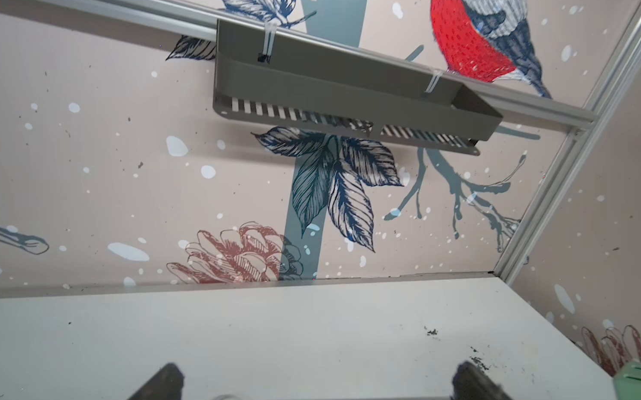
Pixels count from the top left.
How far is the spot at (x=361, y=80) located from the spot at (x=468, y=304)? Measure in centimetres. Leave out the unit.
53.0

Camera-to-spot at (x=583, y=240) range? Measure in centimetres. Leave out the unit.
67.5

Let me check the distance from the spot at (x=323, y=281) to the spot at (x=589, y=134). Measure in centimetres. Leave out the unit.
67.8

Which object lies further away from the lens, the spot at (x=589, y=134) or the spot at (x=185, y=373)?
spot at (x=589, y=134)

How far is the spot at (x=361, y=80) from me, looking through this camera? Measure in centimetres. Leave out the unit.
45.6

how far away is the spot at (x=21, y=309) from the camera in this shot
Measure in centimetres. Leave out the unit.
42.3

